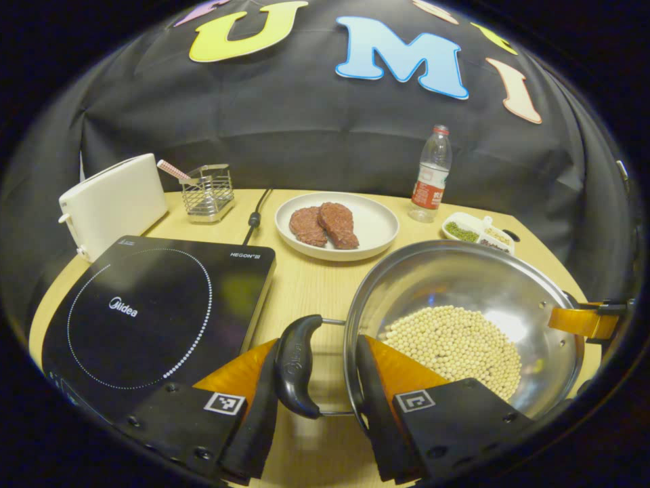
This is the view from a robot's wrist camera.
Relative to the camera, is the spot at (342,162) nearer than the spot at (210,294)? Write 1 for yes and 0 for no.

0

the camera and the spot at (258,165) more than 20 cm apart? Write 1 for yes and 0 for no.

1

What's the camera's distance to the spot at (444,198) (cm)?

53.6 cm.

How far into the scene is the spot at (378,335), counting from the camera (cm)?

Looks like 18.2 cm.

distance from camera to the spot at (190,111) (cm)?

It's about 38.6 cm away.

Camera distance of the spot at (388,189) (cm)?

About 54.1 cm.

